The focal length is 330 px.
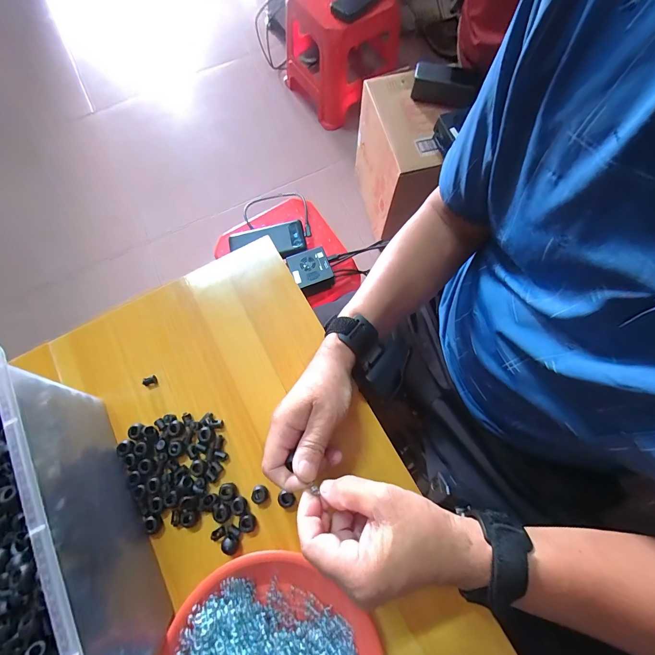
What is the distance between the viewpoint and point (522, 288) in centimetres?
29.2

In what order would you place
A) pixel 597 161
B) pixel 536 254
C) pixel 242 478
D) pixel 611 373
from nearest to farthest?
pixel 597 161
pixel 611 373
pixel 536 254
pixel 242 478

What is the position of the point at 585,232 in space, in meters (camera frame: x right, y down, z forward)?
(0.165, -0.061, 0.208)

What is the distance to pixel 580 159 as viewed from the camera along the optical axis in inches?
7.78

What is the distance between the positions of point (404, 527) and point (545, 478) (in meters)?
0.241

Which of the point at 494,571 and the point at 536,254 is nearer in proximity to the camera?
the point at 494,571

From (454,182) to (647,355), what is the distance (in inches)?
8.53

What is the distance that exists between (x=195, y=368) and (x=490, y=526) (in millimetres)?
329

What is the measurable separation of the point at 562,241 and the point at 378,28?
98.7cm

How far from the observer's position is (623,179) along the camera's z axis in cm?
17.9

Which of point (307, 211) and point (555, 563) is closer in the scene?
point (555, 563)

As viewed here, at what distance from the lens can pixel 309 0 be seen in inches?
34.72

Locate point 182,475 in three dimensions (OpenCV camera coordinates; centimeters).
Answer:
(-15.4, 15.7, 34.6)

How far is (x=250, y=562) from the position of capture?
0.307 metres

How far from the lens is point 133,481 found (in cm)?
34.0

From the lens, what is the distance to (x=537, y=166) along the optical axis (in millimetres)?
228

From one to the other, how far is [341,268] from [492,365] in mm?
401

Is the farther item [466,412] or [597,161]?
[466,412]

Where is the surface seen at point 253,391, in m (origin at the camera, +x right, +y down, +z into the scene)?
(-0.087, 0.075, 0.383)

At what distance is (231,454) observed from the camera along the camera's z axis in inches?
14.08

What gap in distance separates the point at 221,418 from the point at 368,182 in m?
0.747

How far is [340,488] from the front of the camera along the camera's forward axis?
26.5 cm

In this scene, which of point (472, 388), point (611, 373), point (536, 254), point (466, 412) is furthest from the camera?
point (466, 412)
